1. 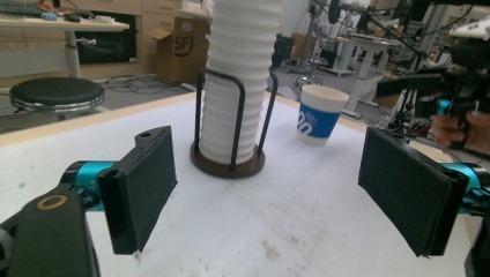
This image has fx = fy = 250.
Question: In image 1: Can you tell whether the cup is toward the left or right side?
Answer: right

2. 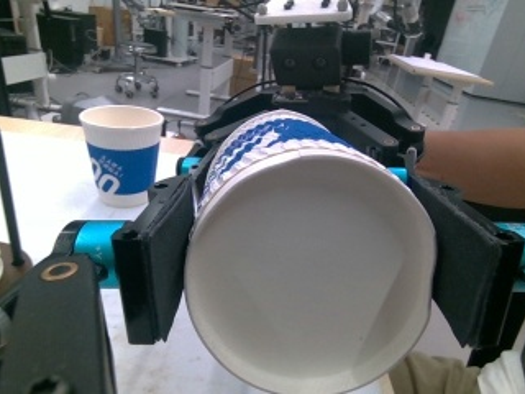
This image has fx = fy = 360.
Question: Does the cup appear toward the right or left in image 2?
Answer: left

